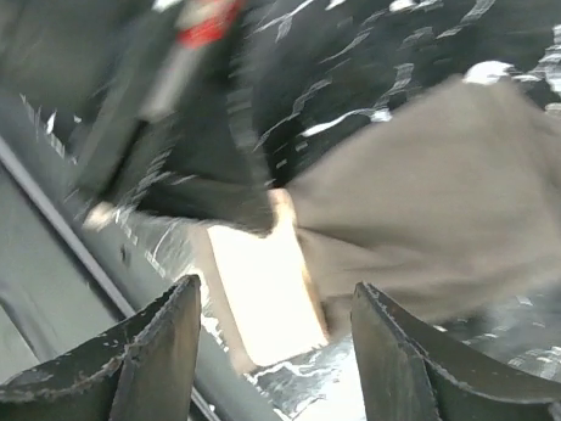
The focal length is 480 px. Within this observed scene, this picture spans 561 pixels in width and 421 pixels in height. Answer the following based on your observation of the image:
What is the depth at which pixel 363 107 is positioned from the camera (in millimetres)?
246

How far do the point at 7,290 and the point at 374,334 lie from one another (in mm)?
288

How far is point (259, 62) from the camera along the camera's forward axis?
0.267 m

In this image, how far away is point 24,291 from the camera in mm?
309

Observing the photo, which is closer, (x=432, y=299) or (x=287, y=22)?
(x=432, y=299)

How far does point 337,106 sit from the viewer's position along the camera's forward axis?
0.251m

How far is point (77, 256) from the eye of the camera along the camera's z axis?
30.6 cm

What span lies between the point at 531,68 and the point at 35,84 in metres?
0.207

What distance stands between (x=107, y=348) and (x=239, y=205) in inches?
5.04

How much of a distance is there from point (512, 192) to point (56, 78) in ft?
0.627

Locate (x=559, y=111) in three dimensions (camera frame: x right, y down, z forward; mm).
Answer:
(126, -45, 217)

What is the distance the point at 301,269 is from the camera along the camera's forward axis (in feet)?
0.774

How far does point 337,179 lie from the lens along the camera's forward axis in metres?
0.239

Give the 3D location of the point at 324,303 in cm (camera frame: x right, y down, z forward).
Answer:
(2.2, 4.7, 23.8)

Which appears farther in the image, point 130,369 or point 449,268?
point 449,268

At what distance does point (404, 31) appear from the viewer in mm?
242

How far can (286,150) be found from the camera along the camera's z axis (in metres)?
0.258

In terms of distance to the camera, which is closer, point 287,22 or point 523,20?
point 523,20

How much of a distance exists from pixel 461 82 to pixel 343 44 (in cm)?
6.4

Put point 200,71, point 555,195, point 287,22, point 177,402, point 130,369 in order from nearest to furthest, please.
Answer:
point 130,369 < point 177,402 < point 200,71 < point 555,195 < point 287,22

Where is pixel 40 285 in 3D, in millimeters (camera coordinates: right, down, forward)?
(-156, 49, 306)

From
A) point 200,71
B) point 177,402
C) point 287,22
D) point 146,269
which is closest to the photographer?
point 177,402

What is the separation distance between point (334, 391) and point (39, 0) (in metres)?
0.210
